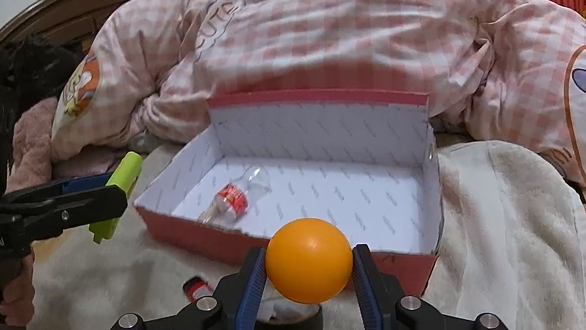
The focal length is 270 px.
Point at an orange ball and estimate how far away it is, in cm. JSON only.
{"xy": [309, 253], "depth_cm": 10.3}
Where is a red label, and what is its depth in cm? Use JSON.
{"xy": [233, 195], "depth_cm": 25.7}
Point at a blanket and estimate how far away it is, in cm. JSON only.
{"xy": [518, 255], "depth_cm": 18.3}
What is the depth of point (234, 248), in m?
0.204
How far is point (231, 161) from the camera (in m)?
0.363
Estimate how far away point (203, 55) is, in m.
0.342
